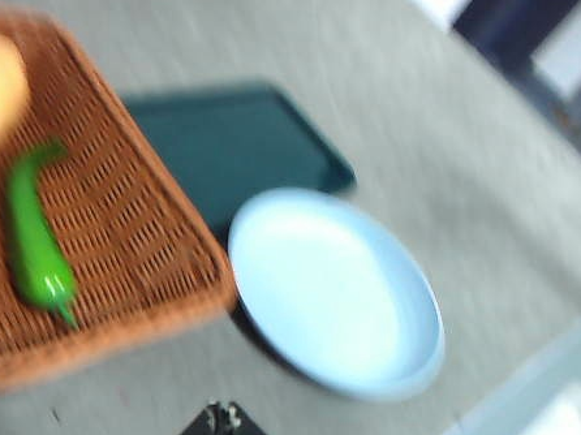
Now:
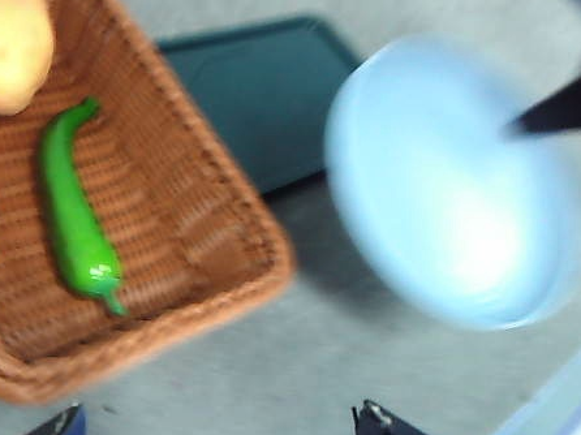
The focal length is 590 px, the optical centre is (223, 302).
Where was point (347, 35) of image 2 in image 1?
[298, 100]
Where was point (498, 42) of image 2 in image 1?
[437, 113]
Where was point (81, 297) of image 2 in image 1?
[36, 309]
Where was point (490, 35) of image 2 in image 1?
[430, 107]
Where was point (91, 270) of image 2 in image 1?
[46, 282]
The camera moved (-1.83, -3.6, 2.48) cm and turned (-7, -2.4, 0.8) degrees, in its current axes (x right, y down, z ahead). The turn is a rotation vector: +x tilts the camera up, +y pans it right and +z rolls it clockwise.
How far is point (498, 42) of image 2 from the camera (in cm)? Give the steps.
In image 1: (437, 113)
Lens distortion: small
With the camera's turn undone = (437, 113) rotated by (7, 2.4, -0.8) degrees = (474, 22)
Shift in x = 474 − 498 = -24 px
Pixels from centre = 474 − 223 = 251 px
Depth = (focal length × move right − pixels from centre × move ahead) / shift = (590 × (-1.83) − 251 × 2.48) / (-24) = (-1079.7 − 622.48) / (-24) = -1702.18 / (-24) = 70.9 cm
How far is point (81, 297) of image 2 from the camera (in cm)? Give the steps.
In image 1: (36, 309)
Lens distortion: small
With the camera's turn undone = (36, 309) rotated by (7, 2.4, -0.8) degrees = (62, 239)
Shift in y = 239 − 297 = -58 px
Pixels from centre = 239 − 302 = -63 px
Depth = (focal length × move down − pixels from centre × move ahead) / shift = (590 × (-3.6) − (-63) × 2.48) / (-58) = (-2124 − (-156.24)) / (-58) = -1967.76 / (-58) = 33.9 cm
